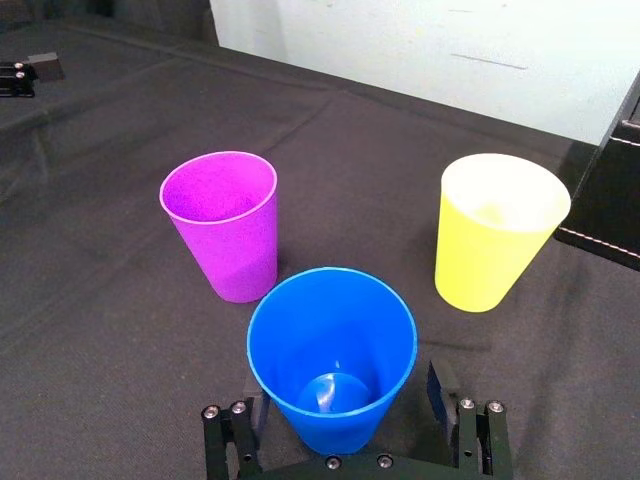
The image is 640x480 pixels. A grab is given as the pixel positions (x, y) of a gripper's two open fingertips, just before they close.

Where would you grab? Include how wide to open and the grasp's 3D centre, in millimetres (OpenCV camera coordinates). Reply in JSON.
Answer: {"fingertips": [[417, 208], [569, 256]], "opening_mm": 85, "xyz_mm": [94, -9, 224]}

